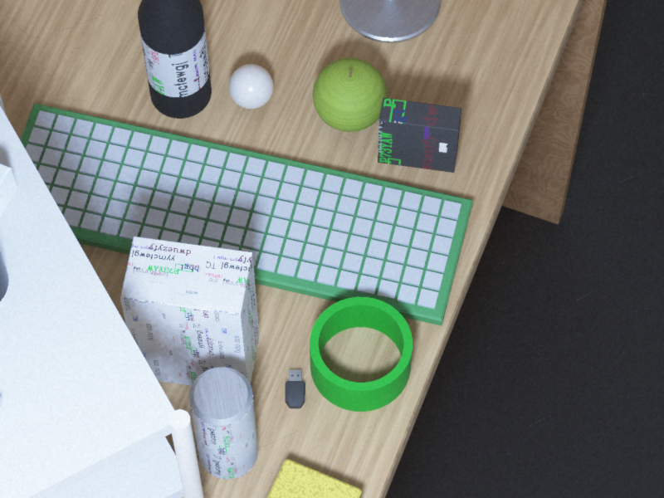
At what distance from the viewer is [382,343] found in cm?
186.9

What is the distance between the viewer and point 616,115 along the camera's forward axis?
2.717m

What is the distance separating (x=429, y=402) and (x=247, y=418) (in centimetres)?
84.6

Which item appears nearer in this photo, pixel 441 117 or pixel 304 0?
pixel 441 117

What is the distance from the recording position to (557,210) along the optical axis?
261.3 centimetres

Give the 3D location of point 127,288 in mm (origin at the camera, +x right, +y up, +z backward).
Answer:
(-171, -33, -1706)

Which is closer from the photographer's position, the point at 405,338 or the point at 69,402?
the point at 69,402

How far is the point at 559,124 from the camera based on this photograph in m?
2.432

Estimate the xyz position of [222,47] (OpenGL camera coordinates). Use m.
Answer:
(-0.108, 0.198, -2.014)

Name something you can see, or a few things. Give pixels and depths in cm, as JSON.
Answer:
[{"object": "can", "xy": [224, 422], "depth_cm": 169.2}, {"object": "plug", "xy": [295, 390], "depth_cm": 183.7}]

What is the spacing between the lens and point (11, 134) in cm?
163.4

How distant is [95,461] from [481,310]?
3.753ft

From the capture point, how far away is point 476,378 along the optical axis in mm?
2546

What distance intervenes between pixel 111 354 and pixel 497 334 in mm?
1094

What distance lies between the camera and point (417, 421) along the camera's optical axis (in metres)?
2.520

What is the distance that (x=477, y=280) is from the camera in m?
2.608

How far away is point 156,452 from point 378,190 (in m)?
0.392
